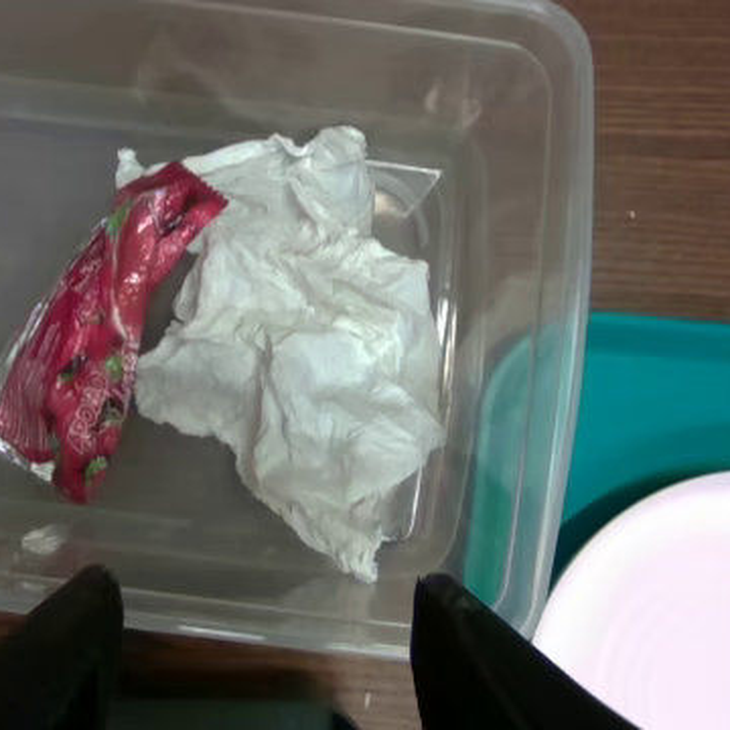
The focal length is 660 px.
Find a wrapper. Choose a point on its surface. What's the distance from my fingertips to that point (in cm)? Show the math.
Where the fingertips would meet: at (262, 600), depth ≈ 9.5 cm
Wrapper: at (45, 414), depth ≈ 24.9 cm
Ahead = object depth − fingertip depth = 24.9 − 9.5 = 15.4 cm
Right of the fingertips ≈ -8.4 cm
Down from the fingertips ≈ -1.6 cm
Distance = √(ahead² + right² + down²) = √(15.4² + (-8.4)² + (-1.6)²) = 17.6 cm
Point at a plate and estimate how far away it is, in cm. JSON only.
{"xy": [728, 621], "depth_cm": 26.5}
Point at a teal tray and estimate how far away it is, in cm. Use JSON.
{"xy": [710, 396], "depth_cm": 27.6}
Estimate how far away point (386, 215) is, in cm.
27.5
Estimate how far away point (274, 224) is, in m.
0.26
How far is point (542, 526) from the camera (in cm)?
17.1
